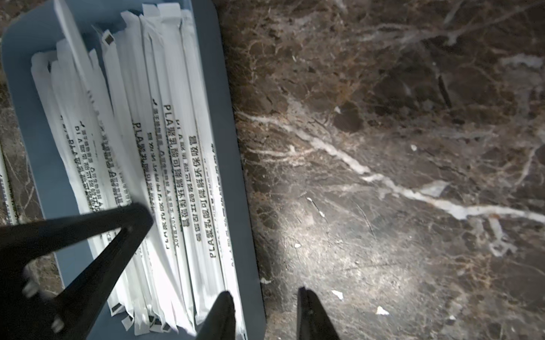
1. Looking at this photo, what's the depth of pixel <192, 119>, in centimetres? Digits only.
18.1
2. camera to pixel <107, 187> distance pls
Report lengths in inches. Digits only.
8.6
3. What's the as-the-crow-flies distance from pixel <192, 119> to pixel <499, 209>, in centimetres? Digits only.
19.1
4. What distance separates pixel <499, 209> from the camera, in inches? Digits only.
5.5
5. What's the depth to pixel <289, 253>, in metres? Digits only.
0.189
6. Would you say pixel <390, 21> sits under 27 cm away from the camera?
Yes.
